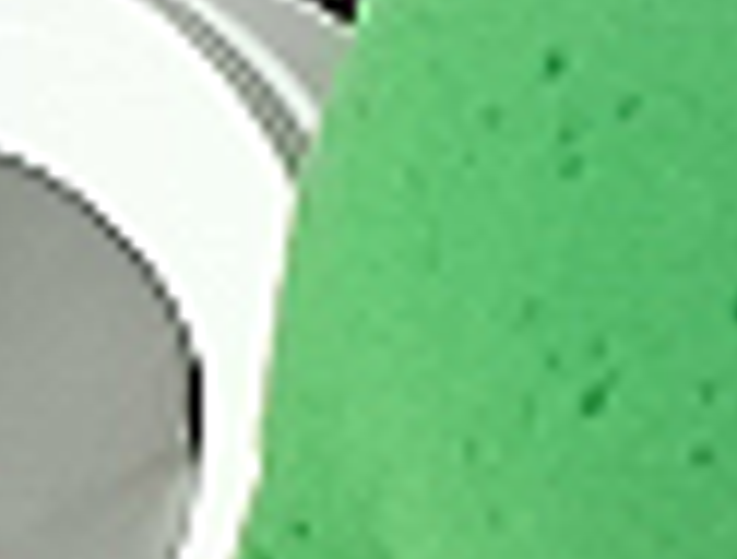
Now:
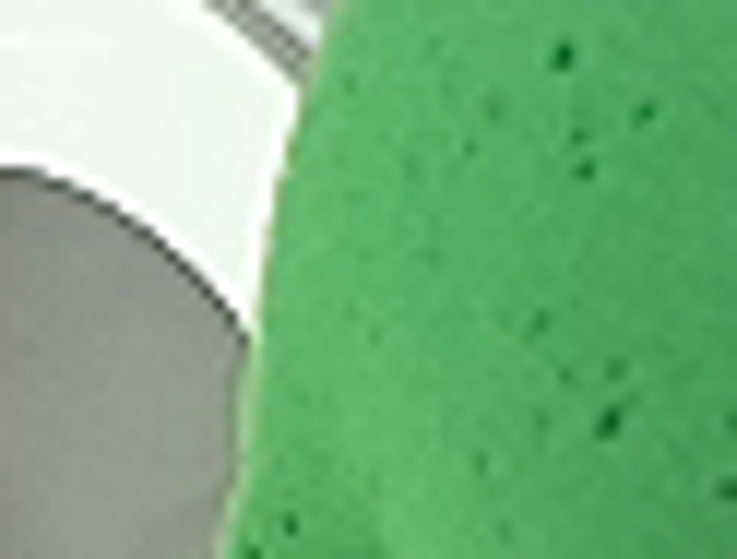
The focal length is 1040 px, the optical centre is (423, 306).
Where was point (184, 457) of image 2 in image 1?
[106, 439]
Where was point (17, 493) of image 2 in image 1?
out of view
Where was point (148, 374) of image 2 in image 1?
[85, 357]
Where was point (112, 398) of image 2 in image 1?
[48, 374]
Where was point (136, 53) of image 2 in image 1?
[119, 68]
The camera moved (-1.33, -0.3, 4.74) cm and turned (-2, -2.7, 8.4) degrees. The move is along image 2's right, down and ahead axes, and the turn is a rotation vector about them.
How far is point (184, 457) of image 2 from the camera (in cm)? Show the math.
In image 1: (106, 439)
Lens distortion: small
Without the rotation = (106, 439) rotated by (2, 2.7, -8.4) degrees = (180, 441)
Disparity in y = 441 - 457 = -16 px
Pixels from centre = 441 - 306 = 135 px
Depth = (focal length * move down - pixels from centre * move ahead) / disparity = (1040 * (-0.3) - 135 * 4.74) / (-16) = (-312 - 639.9) / (-16) = -951.9 / (-16) = 59.5 cm
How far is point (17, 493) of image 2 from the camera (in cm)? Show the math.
In image 1: out of view, so can't triangulate
Depth: about 54.8 cm
